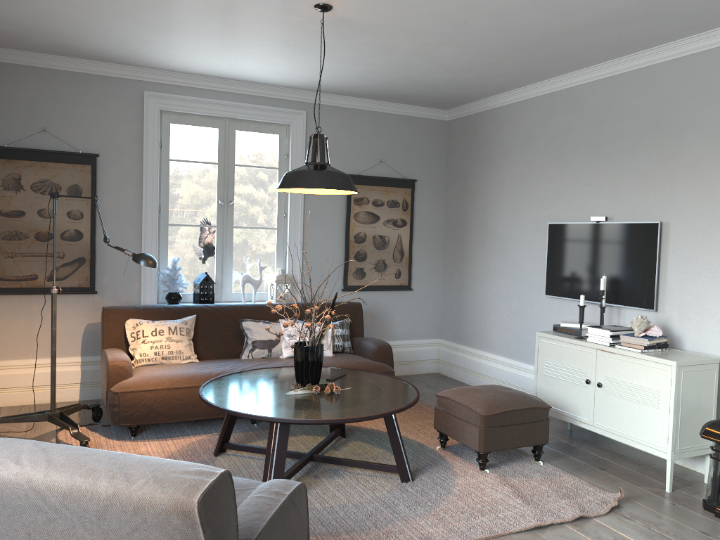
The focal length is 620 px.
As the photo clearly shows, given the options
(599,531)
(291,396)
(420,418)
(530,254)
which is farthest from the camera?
(530,254)

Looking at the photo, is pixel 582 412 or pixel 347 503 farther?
pixel 582 412

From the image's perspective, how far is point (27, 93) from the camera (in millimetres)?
4837

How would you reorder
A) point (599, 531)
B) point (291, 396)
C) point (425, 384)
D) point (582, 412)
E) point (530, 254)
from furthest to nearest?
point (425, 384) > point (530, 254) > point (582, 412) > point (291, 396) > point (599, 531)

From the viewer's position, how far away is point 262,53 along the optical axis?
182 inches

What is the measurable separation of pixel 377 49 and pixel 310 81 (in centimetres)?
112

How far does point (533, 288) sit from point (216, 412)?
281 cm

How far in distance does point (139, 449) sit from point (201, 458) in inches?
17.3

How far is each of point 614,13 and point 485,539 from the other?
296 cm

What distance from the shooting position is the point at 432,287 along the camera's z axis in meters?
6.55

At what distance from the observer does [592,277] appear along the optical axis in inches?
185

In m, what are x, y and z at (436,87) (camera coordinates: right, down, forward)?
(0.68, -1.57, 5.48)

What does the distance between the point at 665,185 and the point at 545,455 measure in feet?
6.49

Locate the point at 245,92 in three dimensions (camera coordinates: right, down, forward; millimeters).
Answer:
(-1020, -1549, 5566)

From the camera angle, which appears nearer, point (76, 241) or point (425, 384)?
point (76, 241)

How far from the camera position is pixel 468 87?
544cm

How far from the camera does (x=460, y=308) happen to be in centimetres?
631

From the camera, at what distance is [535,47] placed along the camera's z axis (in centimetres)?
427

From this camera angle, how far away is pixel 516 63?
15.3ft

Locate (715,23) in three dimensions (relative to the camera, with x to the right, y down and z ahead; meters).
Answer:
(2.11, -1.44, 3.70)

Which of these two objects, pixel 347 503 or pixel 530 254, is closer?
pixel 347 503

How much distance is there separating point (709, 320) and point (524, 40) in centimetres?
215

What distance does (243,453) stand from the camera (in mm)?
3959
